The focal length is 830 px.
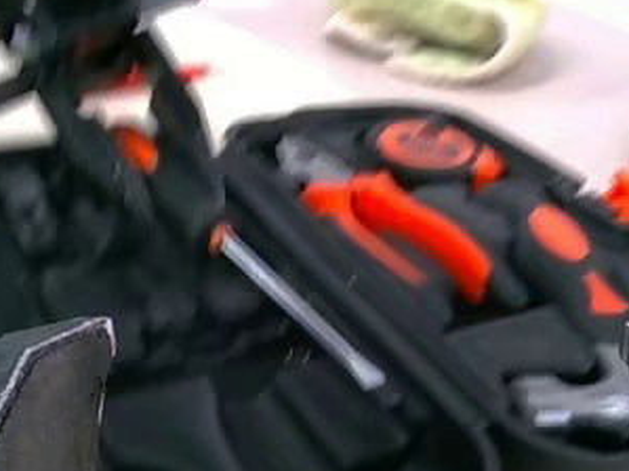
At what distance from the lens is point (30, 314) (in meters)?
0.276

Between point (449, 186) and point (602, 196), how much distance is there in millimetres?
68

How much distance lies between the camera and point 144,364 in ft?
0.846

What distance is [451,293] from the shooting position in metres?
0.302

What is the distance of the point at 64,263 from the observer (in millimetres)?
300

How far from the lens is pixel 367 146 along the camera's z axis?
0.404m

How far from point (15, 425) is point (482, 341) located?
220 mm

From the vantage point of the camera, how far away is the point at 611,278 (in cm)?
31.7

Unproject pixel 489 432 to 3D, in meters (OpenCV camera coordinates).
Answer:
(0.051, 0.057, 0.235)

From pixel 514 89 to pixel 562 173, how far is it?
0.213 metres

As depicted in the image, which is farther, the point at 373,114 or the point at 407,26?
the point at 407,26

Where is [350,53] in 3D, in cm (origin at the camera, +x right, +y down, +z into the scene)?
(2.7, -13.1, 61.8)

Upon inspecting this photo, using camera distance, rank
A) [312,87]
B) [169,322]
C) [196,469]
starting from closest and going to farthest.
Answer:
[196,469]
[169,322]
[312,87]

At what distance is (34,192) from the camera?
33.1 cm

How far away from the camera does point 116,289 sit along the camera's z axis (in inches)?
11.32

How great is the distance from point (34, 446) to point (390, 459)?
0.559 ft

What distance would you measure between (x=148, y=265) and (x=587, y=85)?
41.9 cm

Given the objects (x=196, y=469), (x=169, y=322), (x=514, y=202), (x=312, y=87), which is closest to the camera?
(x=196, y=469)

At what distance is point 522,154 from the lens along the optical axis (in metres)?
0.402

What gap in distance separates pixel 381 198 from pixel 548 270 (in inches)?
2.93

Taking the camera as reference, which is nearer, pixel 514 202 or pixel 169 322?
pixel 169 322

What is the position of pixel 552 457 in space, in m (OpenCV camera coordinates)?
(0.067, 0.062, 0.227)

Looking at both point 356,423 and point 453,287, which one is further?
point 453,287
